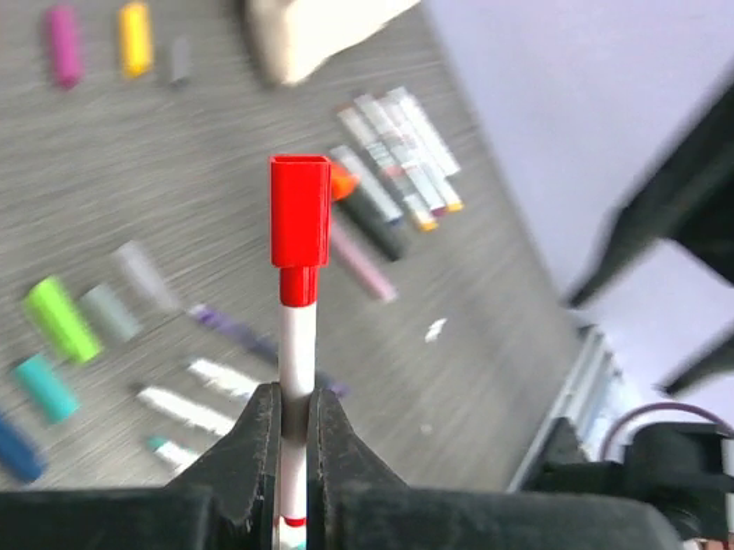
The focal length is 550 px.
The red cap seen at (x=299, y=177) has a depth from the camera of 4.6 in.
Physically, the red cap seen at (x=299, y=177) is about 1.3 in in length.
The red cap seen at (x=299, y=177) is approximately 0.5 in in width.
